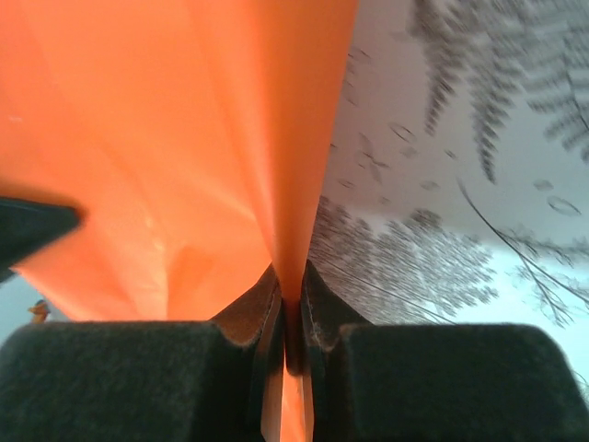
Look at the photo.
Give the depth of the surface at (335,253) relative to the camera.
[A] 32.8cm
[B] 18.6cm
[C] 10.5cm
[B]
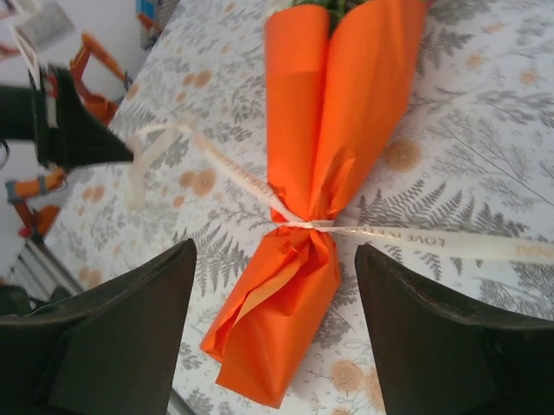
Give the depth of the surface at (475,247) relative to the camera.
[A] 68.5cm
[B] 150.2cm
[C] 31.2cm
[C]
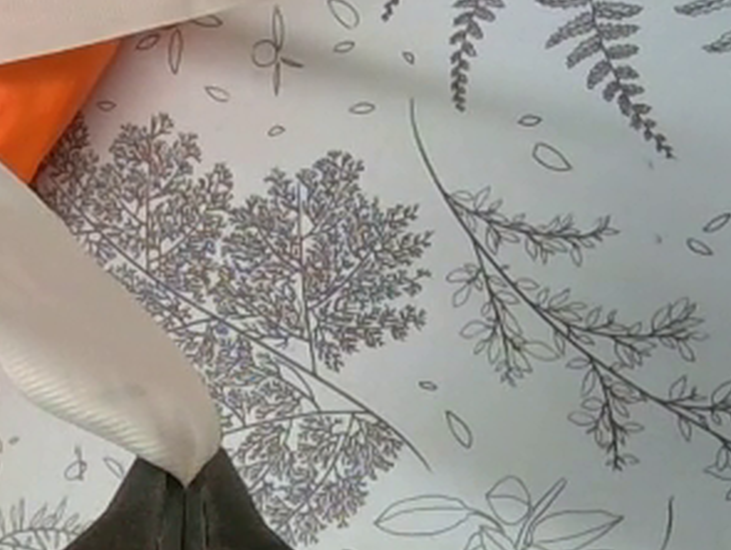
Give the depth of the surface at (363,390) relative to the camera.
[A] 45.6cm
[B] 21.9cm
[B]
